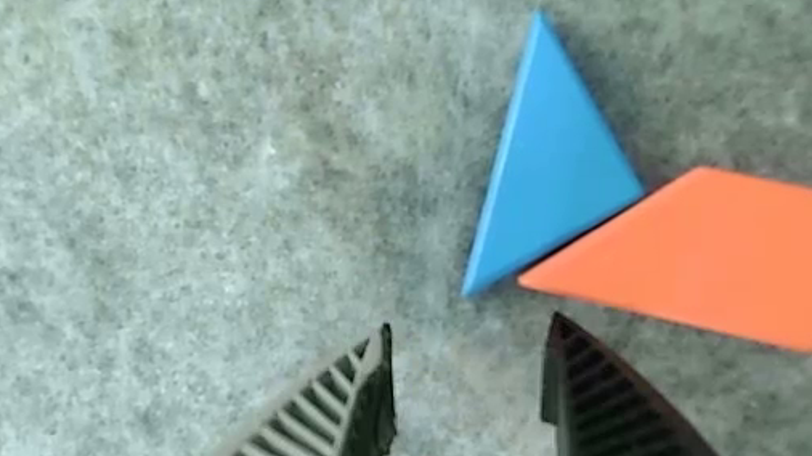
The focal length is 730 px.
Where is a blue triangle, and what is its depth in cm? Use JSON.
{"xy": [551, 159], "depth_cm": 11.4}
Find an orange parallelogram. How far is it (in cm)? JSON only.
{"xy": [759, 257], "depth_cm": 11.2}
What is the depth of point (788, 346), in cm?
11.5
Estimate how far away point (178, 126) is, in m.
0.125
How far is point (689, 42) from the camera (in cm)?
11.7
